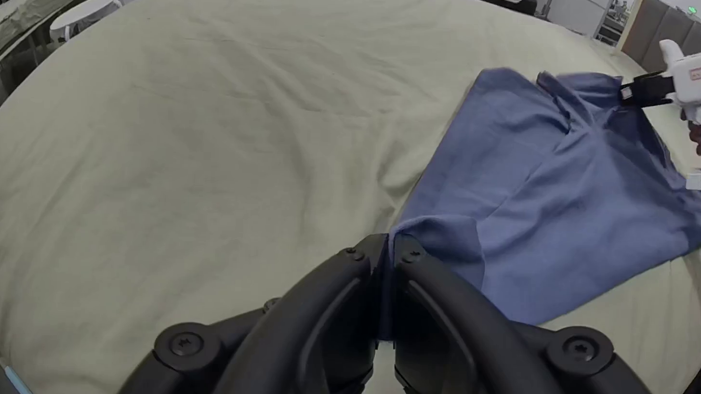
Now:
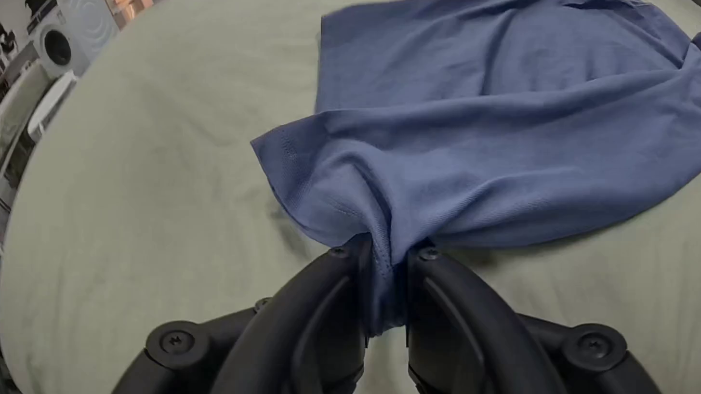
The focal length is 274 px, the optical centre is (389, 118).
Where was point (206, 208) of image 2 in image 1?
[297, 152]
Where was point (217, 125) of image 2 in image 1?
[307, 94]
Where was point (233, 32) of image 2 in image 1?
[313, 25]
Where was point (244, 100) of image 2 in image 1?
[333, 83]
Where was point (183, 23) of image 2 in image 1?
out of view
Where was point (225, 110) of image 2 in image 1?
[315, 84]
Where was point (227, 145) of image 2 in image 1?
[319, 111]
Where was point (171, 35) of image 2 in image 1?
[244, 4]
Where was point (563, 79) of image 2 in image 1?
[569, 140]
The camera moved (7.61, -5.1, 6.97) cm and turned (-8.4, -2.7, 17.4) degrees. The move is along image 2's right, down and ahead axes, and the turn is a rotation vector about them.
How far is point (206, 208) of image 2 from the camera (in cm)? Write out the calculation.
Match in image 1: (297, 152)
Lens distortion: too large to triangulate
Estimated depth: about 17.1 cm
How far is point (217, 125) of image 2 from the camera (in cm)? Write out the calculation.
Match in image 1: (307, 94)
Lens distortion: too large to triangulate
Estimated depth: about 23.0 cm
